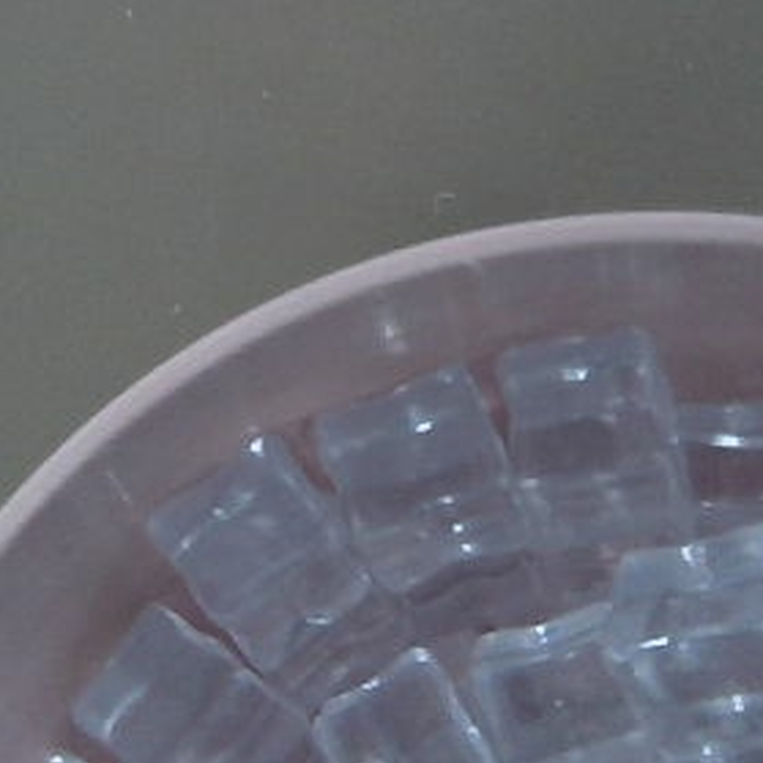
**Question:** I'd like to know the width of the ice located at (252, 537).
**Answer:** Approx. 0.02 meters

**Question:** How far is the pink bowl from me, looking through this camera?
**Answer:** Approx. 0.16 meters

**Question:** i need the depth for the ice located at (252, 537)
**Answer:** Approx. 0.18 meters

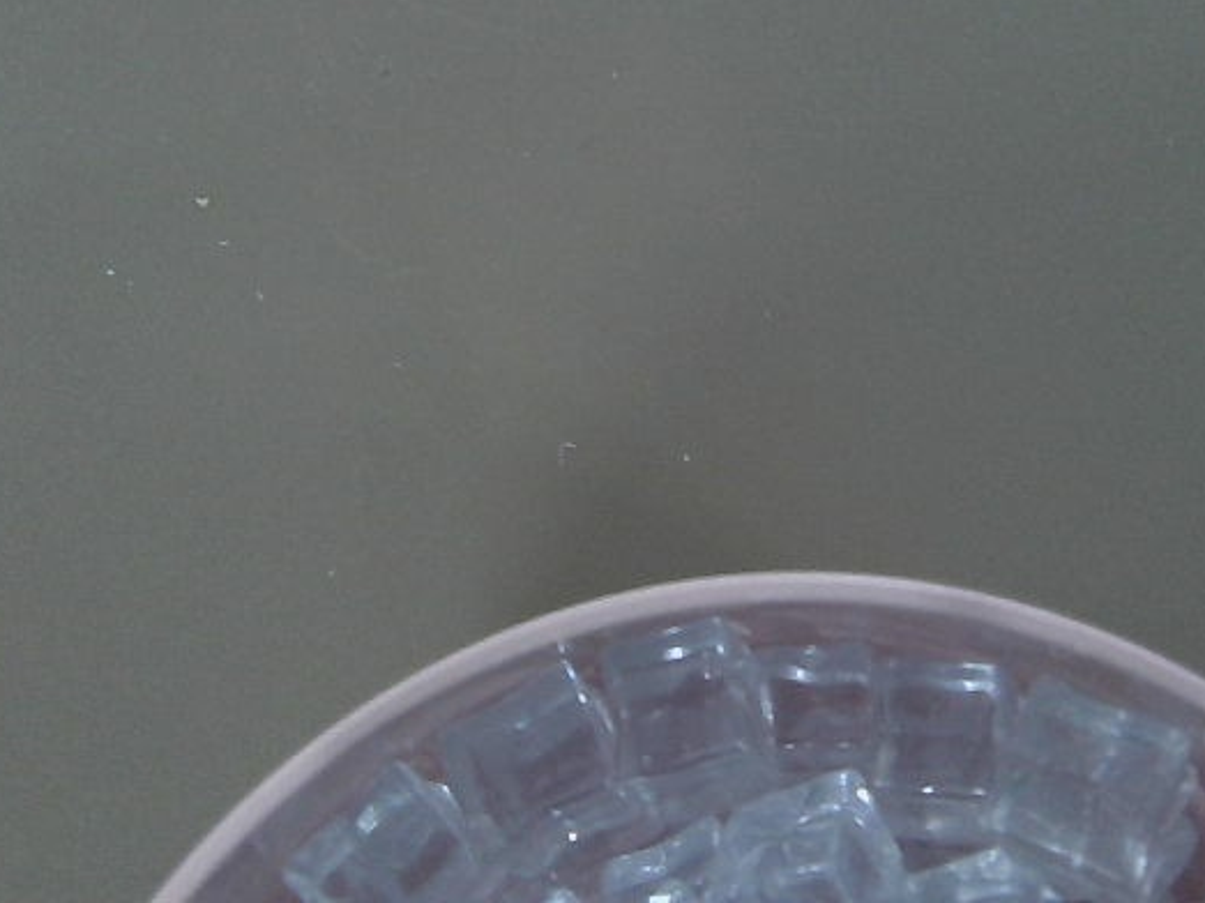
**Question:** How far is the ice located at (941, 712) from me, looking through this camera?
**Answer:** Approx. 0.17 meters

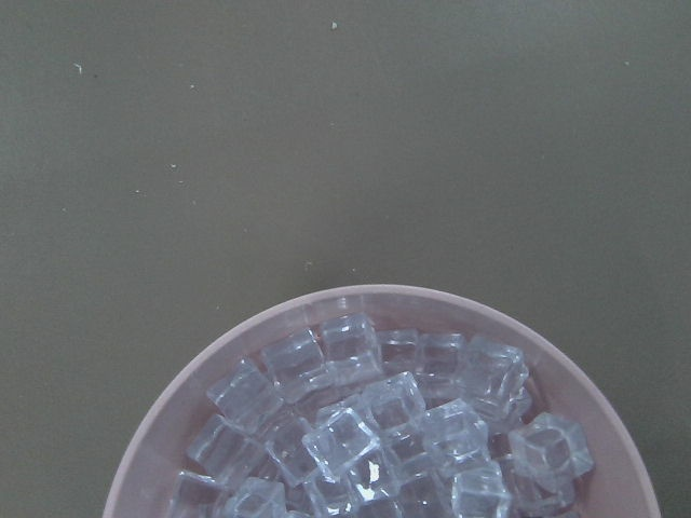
**Question:** How far is the ice located at (245, 396) from me, looking through this camera?
**Answer:** Approx. 0.22 meters

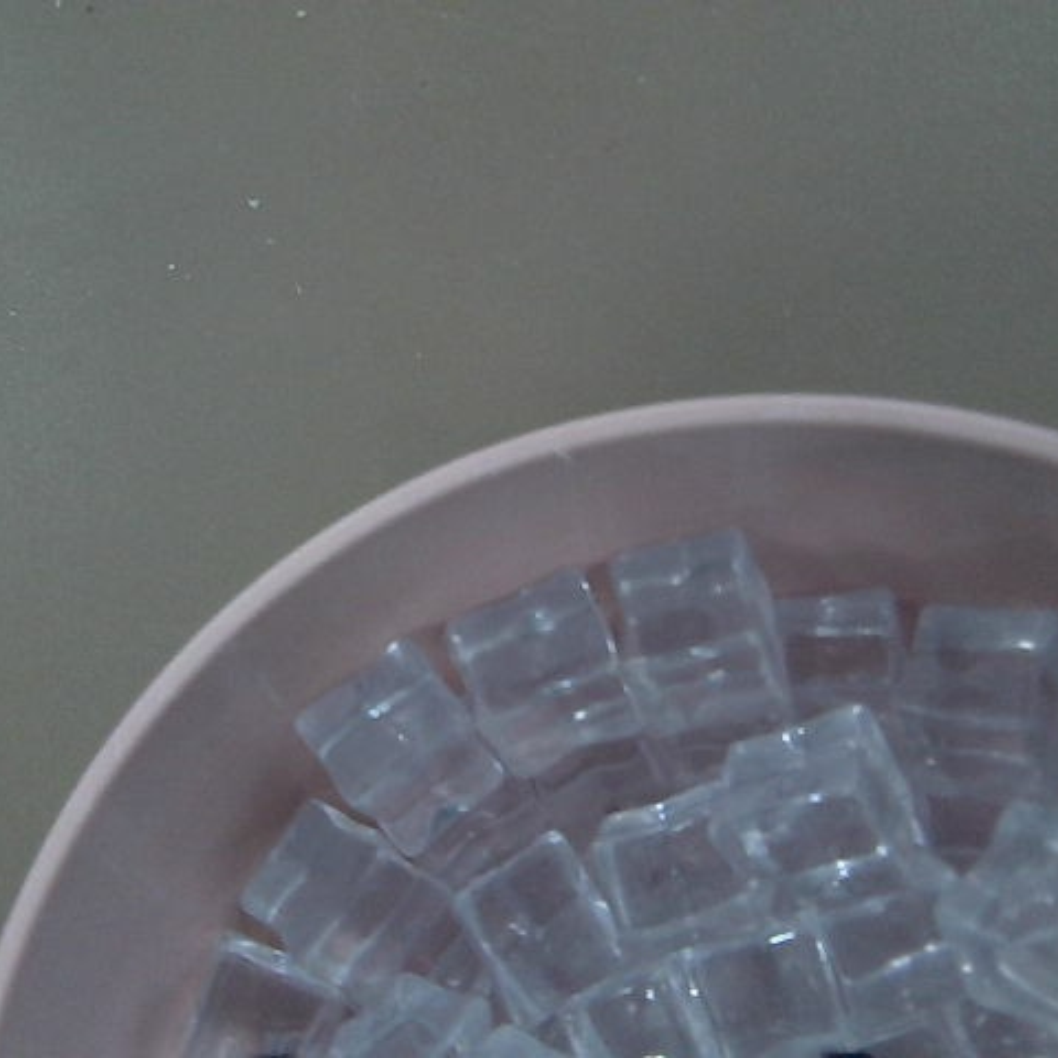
**Question:** How far is the ice located at (538, 920) from me, looking through this camera?
**Answer:** Approx. 0.16 meters

